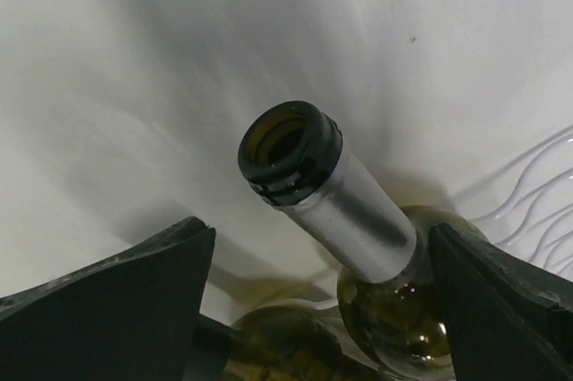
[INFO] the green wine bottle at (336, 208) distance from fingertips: 30 millimetres
